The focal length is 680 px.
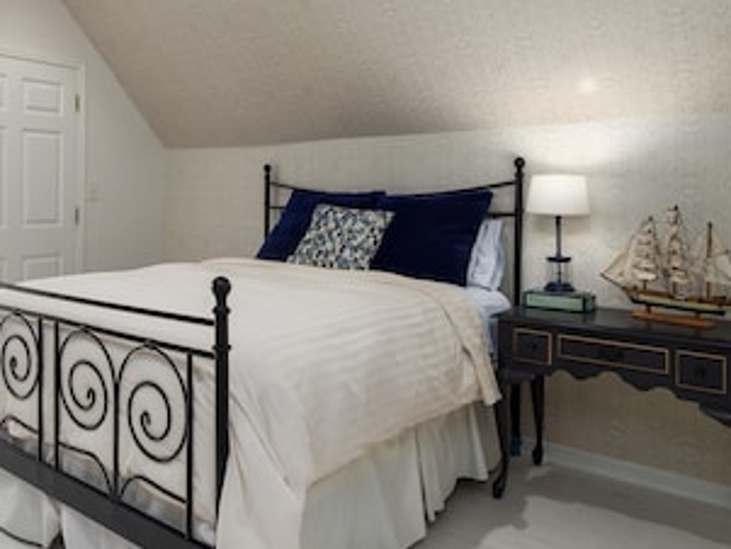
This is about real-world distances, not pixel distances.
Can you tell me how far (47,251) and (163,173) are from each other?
113cm

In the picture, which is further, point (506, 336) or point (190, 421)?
point (506, 336)

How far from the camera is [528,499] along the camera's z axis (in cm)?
300

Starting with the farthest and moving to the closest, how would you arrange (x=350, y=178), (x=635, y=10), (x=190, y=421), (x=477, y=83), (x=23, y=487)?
(x=350, y=178)
(x=477, y=83)
(x=635, y=10)
(x=23, y=487)
(x=190, y=421)

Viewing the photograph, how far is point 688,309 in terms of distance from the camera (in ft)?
9.03

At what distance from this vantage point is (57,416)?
2.07 metres

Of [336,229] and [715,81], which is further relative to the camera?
[336,229]

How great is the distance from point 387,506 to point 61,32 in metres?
3.33

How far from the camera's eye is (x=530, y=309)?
9.77 ft

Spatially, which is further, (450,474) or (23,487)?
(450,474)

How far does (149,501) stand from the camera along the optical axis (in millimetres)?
1912

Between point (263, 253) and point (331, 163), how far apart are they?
0.72 metres

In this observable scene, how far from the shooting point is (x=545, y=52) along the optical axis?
3.00m

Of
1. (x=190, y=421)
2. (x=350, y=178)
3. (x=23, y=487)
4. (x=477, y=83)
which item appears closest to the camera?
(x=190, y=421)

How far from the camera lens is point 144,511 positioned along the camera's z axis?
1.89 m

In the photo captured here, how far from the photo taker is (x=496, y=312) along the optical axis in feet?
9.98

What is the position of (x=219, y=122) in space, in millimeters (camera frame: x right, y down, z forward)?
(-949, -986, 4243)

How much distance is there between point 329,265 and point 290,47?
118cm

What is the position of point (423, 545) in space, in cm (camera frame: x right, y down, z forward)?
(17, 92, 255)

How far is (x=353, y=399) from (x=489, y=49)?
1825 millimetres

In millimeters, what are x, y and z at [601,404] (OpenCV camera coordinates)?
(982, 541, 3293)

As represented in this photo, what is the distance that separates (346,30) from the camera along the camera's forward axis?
327 centimetres

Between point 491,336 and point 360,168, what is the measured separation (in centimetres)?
135
